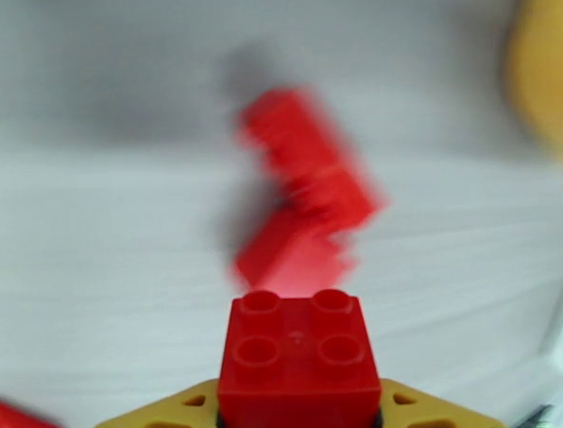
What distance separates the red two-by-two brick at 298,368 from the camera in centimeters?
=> The red two-by-two brick at 298,368 sits about 7.2 cm away.
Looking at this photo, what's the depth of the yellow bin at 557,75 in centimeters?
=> 17.6 cm, roughly.
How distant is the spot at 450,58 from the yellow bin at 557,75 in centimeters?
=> Roughly 6.9 cm in a straight line.
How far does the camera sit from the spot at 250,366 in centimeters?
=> It's 6.9 cm away.
